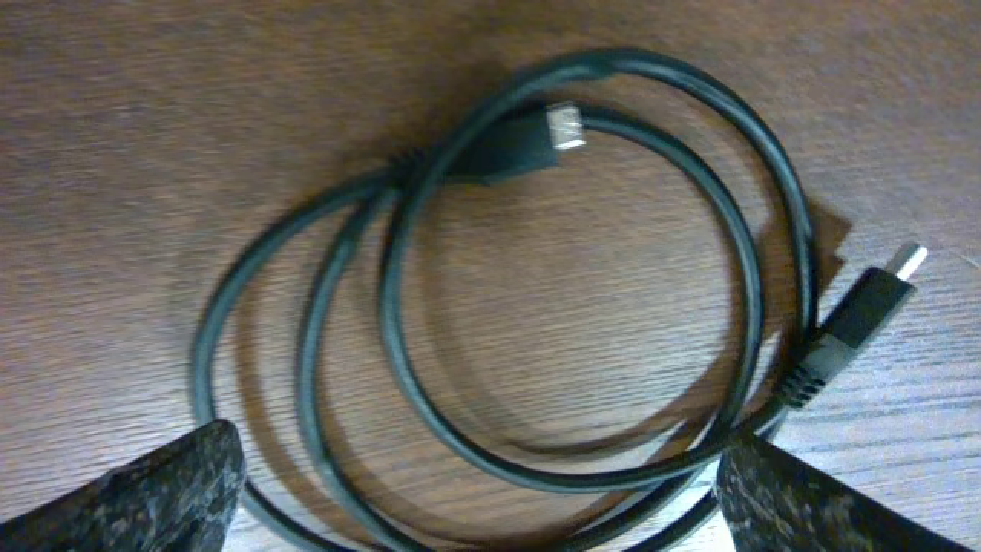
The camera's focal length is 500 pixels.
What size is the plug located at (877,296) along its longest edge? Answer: 5.6 cm
